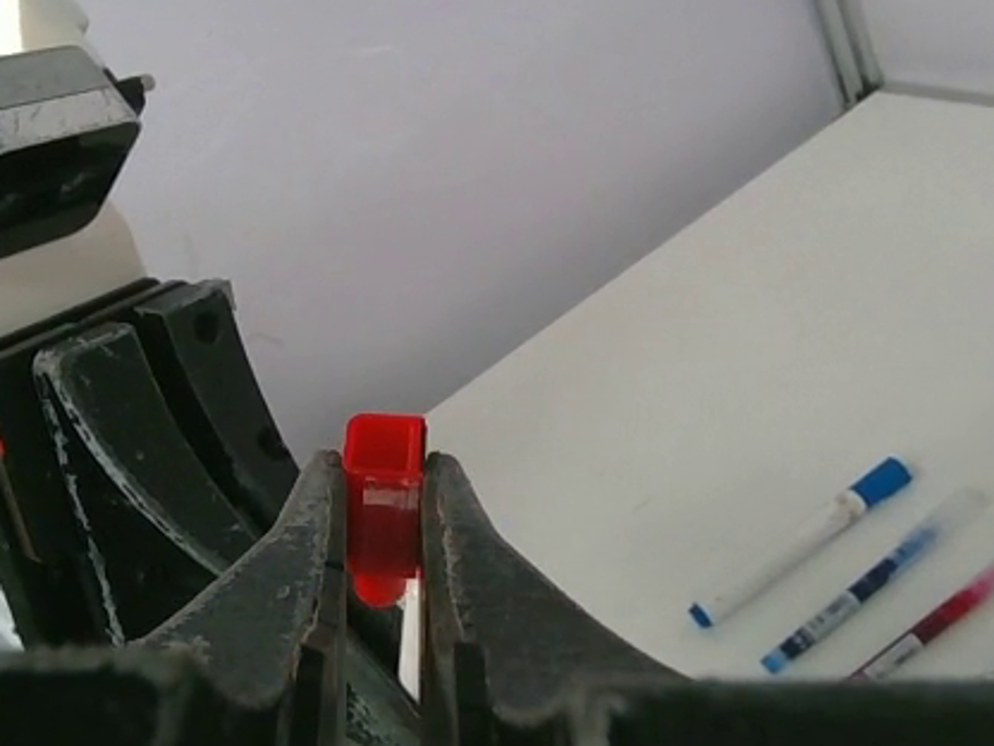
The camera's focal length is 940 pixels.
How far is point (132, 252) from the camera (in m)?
0.239
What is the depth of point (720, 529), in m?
0.559
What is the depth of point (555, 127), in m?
0.837
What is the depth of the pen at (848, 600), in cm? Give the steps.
True size: about 14.9 cm
Opposite edges: (766, 669), (977, 493)
Apparent size = sqrt((977 - 766)^2 + (669 - 493)^2) = 275 px
Distance from the camera = focal length * true size / apparent size = 940 * 14.9 / 275 = 50.9 cm
